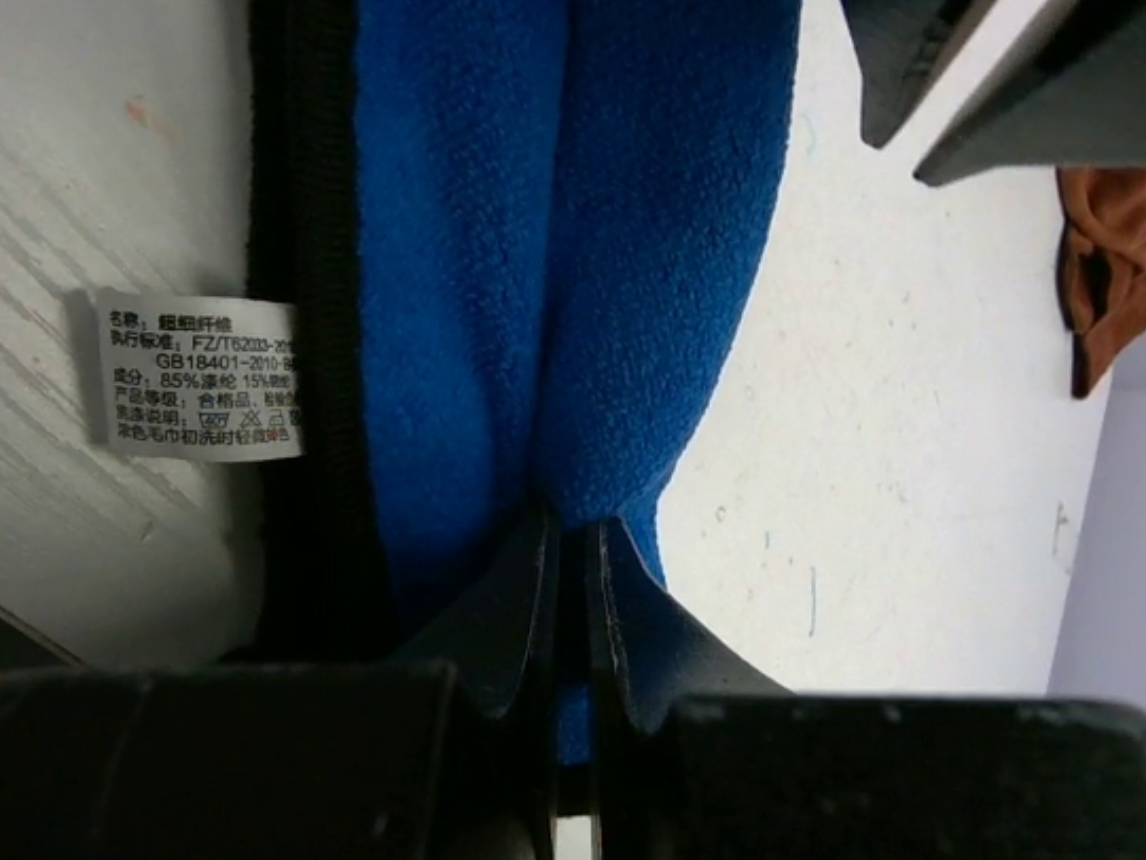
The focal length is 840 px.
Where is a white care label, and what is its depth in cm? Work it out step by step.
Location: (200, 375)
Endpoints: (100, 375), (295, 375)
Span in pixels = 295 − 100 = 195 px
Actual span ≈ 2.5 cm
Depth = focal length × actual span / span in pixels = 840 × 2.5 / 195 = 10.8 cm
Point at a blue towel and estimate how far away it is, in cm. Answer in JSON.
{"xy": [585, 185], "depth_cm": 13.4}
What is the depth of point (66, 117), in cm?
9.9
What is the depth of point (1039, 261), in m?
0.525
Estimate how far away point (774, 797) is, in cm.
3.1
